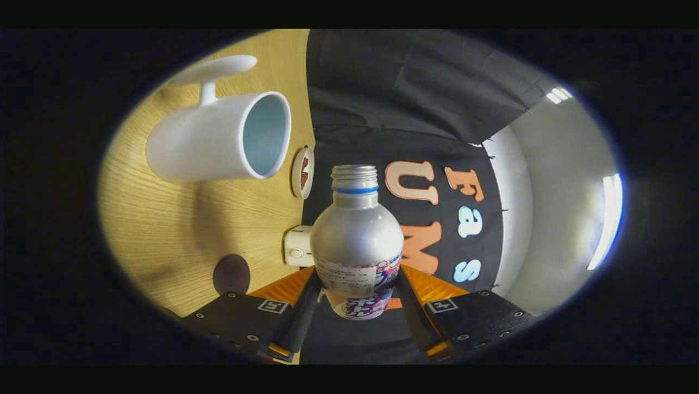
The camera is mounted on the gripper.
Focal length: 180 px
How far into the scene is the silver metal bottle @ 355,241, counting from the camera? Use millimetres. 99 mm.
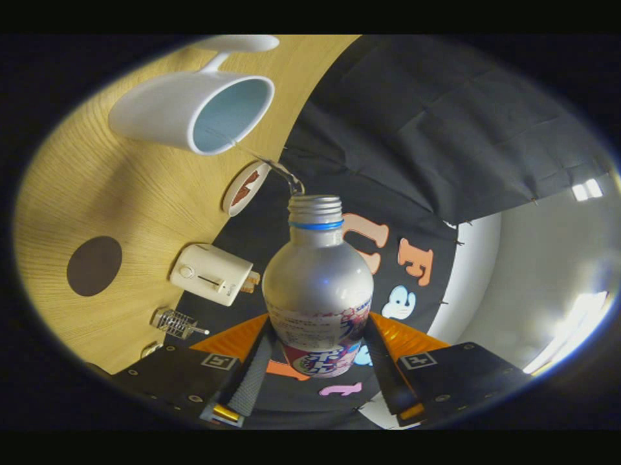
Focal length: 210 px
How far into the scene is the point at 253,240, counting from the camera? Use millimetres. 825 mm.
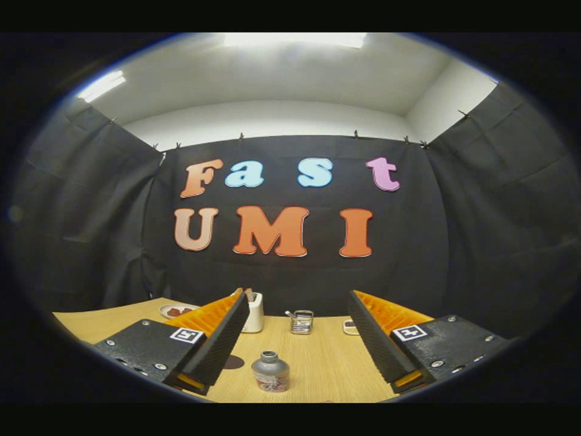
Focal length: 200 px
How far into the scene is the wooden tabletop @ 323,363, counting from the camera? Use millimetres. 426 mm.
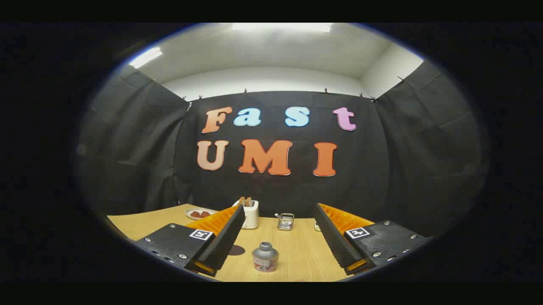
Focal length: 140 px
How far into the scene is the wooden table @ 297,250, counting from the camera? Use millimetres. 462 mm.
